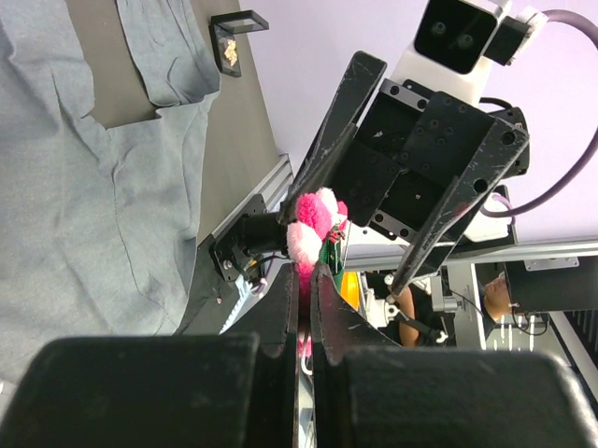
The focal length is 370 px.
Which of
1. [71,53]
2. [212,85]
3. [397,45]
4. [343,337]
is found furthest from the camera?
[397,45]

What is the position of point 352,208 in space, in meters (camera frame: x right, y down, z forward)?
(0.034, -0.011, 0.251)

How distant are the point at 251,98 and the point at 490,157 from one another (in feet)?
1.848

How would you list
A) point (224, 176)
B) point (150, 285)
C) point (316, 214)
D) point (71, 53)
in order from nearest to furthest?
point (316, 214)
point (71, 53)
point (150, 285)
point (224, 176)

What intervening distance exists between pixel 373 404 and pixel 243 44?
0.745 m

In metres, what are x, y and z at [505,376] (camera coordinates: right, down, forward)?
(0.018, 0.013, 0.032)

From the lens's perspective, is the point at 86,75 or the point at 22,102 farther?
the point at 86,75

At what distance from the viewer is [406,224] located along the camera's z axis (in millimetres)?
251

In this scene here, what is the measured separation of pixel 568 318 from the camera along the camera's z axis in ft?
12.030

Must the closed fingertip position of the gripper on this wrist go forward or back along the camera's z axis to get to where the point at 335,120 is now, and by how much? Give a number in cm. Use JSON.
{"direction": "forward", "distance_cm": 6.4}

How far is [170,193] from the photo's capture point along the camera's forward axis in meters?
0.411

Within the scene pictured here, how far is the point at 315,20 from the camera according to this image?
2.223 ft

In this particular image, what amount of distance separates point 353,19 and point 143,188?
51.4 cm

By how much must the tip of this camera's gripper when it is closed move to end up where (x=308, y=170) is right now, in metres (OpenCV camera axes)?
(0.002, -0.048, 0.047)

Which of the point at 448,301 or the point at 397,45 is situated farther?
the point at 448,301

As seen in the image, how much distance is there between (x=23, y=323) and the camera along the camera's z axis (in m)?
0.250

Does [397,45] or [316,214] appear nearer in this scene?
[316,214]

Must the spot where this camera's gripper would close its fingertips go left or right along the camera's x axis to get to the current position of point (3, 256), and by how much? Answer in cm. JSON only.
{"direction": "left", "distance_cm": 19.8}

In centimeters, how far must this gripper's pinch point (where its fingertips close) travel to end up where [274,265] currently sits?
55.0

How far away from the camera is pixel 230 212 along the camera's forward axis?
1.857 ft

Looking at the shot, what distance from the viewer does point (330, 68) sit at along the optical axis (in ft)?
2.334

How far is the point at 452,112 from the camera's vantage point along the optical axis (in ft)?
0.733

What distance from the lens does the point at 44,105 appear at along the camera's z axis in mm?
260

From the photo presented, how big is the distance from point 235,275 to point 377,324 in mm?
1079

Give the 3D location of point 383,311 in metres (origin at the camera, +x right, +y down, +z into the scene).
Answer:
(0.322, 0.351, 1.475)

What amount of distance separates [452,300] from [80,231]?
0.957 meters
